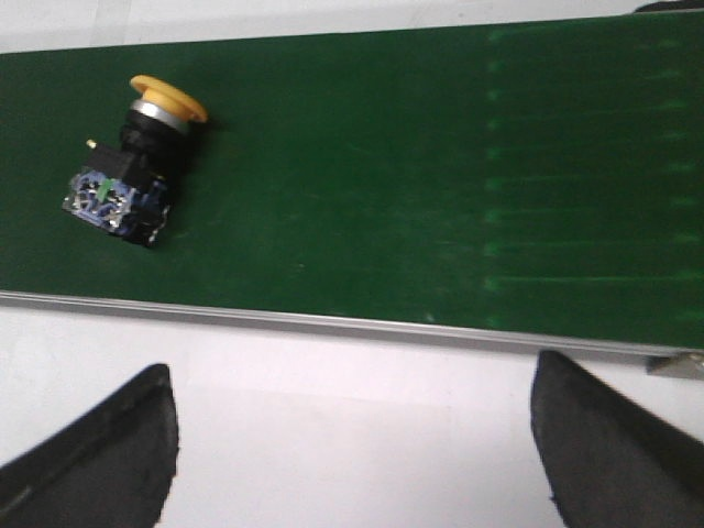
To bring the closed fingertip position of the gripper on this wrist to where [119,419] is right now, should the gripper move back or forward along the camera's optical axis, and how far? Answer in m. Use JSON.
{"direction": "back", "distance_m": 0.027}

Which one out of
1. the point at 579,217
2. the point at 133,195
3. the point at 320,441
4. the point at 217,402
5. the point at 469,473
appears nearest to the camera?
the point at 579,217

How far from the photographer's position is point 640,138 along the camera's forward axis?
23.3cm

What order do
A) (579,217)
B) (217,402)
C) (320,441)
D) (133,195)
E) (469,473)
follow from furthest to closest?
1. (217,402)
2. (320,441)
3. (469,473)
4. (133,195)
5. (579,217)

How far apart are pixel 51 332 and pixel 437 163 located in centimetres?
27.7

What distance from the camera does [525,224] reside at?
23.4cm

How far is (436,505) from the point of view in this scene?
0.904 ft

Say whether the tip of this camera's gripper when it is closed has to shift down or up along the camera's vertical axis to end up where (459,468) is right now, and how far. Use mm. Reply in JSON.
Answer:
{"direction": "down", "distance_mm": 79}

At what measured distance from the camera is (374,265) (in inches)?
9.64

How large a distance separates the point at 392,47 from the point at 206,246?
0.137m

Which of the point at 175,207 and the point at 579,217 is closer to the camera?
the point at 579,217

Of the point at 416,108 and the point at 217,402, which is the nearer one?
the point at 416,108

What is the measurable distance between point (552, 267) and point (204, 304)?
15.9cm

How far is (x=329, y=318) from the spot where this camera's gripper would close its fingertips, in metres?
0.129

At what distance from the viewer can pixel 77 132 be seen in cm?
31.0

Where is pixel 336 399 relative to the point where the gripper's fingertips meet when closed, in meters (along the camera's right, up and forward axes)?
(-0.010, -0.051, 0.186)

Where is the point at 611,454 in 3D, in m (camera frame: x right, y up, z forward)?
(0.041, -0.032, 0.085)

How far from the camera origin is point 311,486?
0.292 m

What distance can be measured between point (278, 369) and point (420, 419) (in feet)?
0.282

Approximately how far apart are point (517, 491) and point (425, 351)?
8.1cm

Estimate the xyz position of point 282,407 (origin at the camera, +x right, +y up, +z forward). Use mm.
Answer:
(-38, -89, 308)

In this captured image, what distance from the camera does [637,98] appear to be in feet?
0.781

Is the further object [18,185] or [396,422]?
[18,185]

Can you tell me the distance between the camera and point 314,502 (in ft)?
0.950

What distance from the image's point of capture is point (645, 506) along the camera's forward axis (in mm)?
76

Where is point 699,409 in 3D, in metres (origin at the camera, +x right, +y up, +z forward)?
(0.168, -0.076, 0.261)

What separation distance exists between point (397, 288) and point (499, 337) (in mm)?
48
